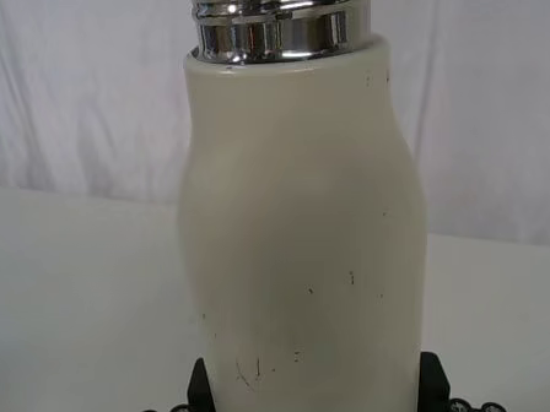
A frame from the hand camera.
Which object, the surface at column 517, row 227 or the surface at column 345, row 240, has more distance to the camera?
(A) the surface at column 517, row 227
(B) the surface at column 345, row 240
(A)
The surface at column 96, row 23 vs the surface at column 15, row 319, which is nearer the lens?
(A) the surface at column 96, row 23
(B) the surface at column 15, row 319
(B)
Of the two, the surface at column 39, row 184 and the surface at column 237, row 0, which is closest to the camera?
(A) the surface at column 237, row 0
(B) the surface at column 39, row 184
(A)
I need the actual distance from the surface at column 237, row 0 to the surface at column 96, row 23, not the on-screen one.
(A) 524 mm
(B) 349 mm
(A)
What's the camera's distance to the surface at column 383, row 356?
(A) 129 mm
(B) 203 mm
(A)
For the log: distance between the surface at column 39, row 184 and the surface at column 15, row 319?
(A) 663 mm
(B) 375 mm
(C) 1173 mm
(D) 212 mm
(B)
